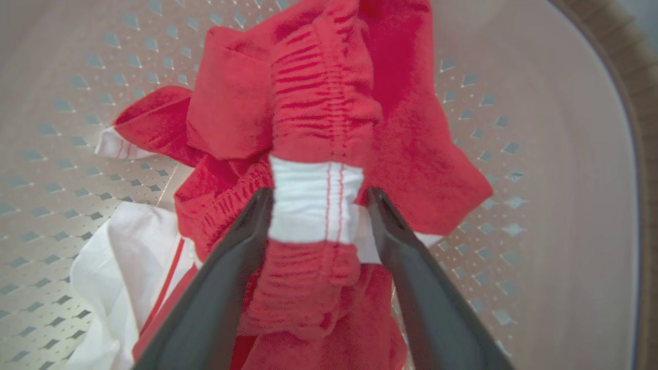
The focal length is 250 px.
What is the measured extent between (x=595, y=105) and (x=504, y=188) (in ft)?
0.142

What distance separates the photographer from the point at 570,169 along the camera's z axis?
0.084 metres

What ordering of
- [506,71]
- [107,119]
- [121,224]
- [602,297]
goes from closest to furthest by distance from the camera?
1. [602,297]
2. [506,71]
3. [107,119]
4. [121,224]

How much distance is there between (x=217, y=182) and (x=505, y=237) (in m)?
0.140

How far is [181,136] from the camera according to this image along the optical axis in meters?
0.154

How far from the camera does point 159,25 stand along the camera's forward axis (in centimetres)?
12.5

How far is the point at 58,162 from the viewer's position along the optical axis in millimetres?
121

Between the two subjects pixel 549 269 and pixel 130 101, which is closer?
pixel 549 269

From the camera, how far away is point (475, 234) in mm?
120

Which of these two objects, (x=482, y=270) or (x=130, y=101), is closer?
(x=482, y=270)

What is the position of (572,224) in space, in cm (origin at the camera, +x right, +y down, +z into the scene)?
(8.2, 1.5, 8.1)

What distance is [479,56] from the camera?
0.102 meters

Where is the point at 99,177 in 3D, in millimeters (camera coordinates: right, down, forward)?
(-135, 0, 144)

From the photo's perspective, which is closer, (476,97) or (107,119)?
(476,97)

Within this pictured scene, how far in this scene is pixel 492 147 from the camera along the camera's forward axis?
0.375 ft

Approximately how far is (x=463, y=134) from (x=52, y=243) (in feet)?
0.741

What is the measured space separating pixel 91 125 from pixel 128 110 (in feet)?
0.063

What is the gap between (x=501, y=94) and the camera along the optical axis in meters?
0.103

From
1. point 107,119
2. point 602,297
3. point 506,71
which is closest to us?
point 602,297

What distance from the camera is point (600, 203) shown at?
0.074 metres

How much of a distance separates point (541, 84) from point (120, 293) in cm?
24.2

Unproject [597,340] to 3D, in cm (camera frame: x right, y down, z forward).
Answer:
(7.9, 4.8, 6.8)

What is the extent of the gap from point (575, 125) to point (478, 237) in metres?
0.060
